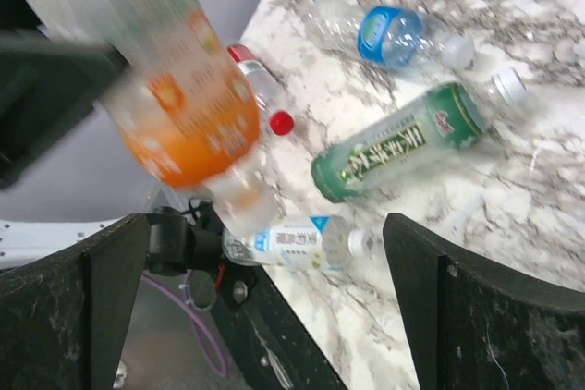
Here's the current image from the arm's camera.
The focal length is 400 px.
left or right for the green-labelled bottle near (441,122) Right.
left or right for the blue label near (318,219) Right.
For this image, determine the depth of the blue label near (318,219). Give it in cm. I'd estimate 44.4 centimeters.
